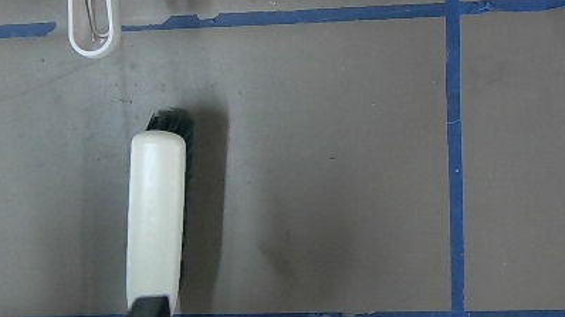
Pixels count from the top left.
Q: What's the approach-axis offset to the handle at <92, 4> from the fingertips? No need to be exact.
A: Roughly 11 in ahead of the tips.
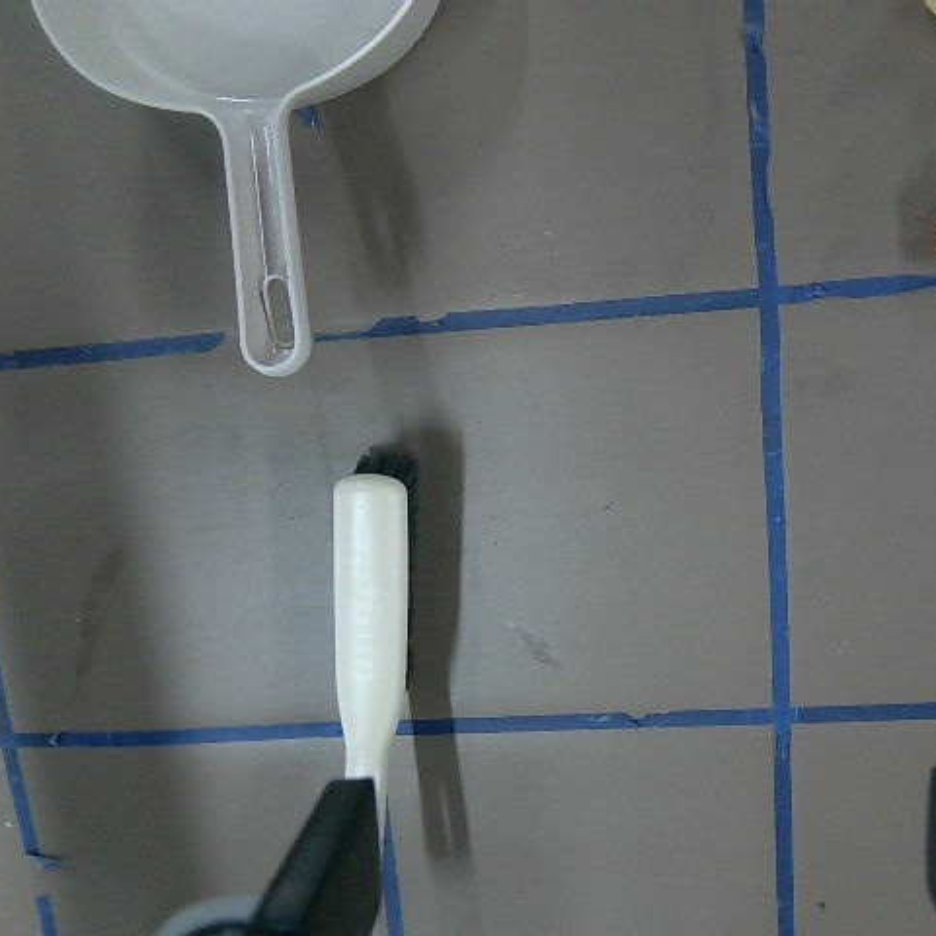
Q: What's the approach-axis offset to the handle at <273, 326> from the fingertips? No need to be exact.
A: Roughly 11 in ahead of the tips.
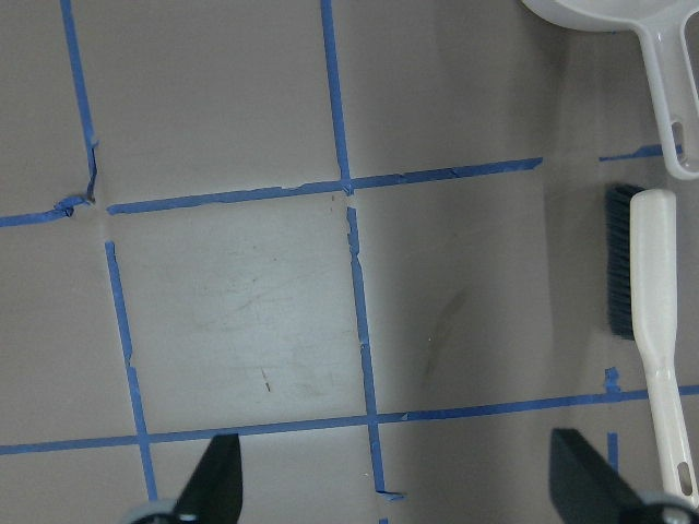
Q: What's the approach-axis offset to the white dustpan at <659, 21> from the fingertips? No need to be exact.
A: Roughly 10 in ahead of the tips.
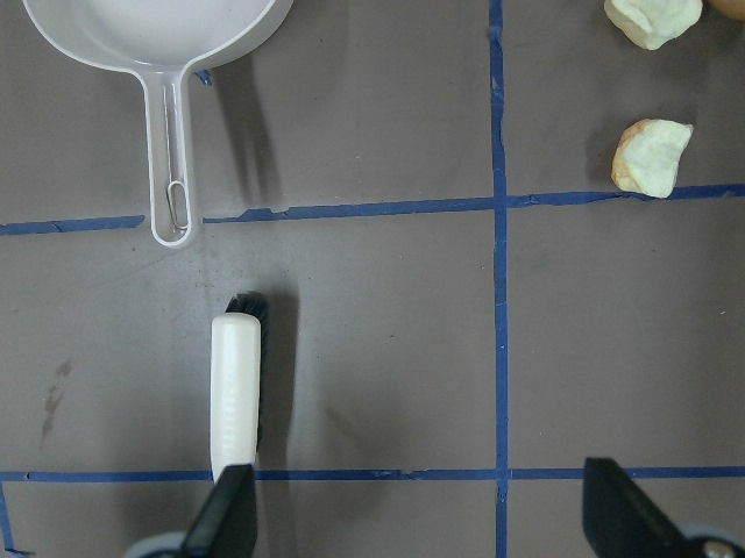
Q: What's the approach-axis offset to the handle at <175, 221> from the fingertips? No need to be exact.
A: Roughly 9 in ahead of the tips.
